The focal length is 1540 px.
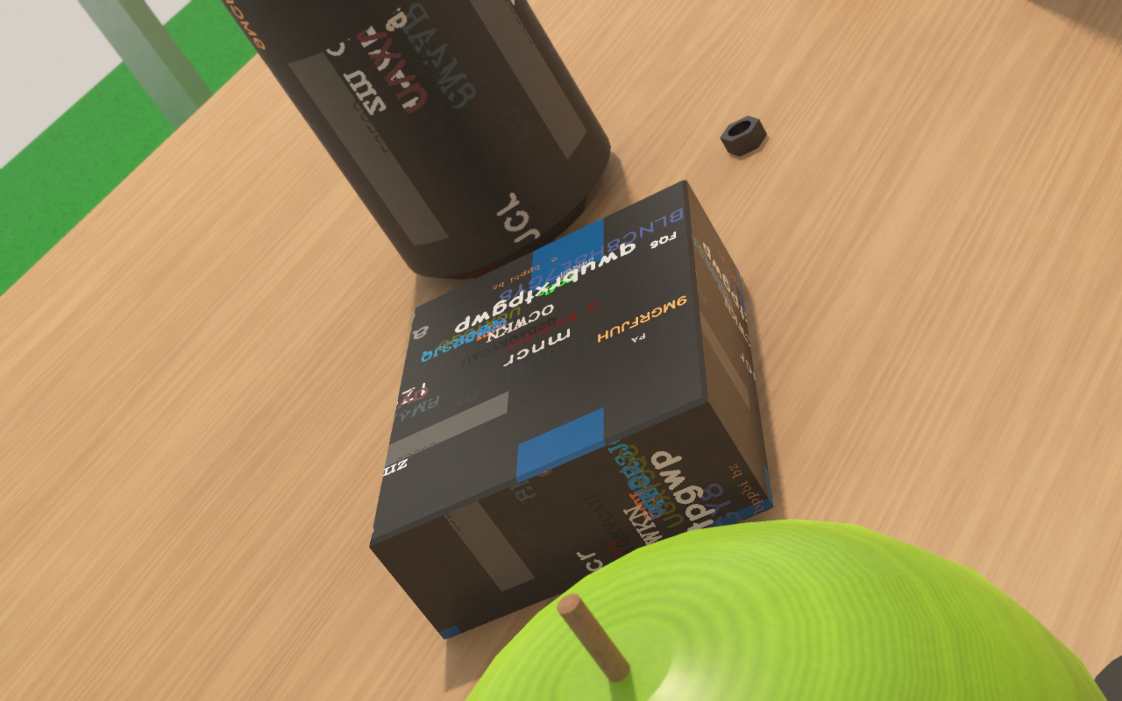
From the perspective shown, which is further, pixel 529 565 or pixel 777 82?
pixel 777 82

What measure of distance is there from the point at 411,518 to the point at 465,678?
32mm

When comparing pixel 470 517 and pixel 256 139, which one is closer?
pixel 470 517

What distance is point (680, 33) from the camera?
47.7 cm

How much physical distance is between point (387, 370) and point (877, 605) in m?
0.265

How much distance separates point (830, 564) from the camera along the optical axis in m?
0.155

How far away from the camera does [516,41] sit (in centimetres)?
39.0

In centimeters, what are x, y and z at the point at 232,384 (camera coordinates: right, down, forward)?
(-9.5, 1.0, 44.6)

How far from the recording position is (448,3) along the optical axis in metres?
0.375

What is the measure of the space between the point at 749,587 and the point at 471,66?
0.820 ft

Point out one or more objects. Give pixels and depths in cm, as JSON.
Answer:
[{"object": "box", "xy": [571, 415], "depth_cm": 28.3}]

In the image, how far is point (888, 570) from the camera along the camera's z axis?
15.5cm

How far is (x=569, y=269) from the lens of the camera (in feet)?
1.077

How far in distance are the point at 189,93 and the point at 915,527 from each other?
2255 mm

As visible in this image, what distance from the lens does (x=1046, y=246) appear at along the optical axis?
29.7 centimetres

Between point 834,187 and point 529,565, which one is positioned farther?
point 834,187

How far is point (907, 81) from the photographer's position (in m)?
0.378

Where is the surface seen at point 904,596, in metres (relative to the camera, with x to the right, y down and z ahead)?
(0.034, 0.024, 0.151)
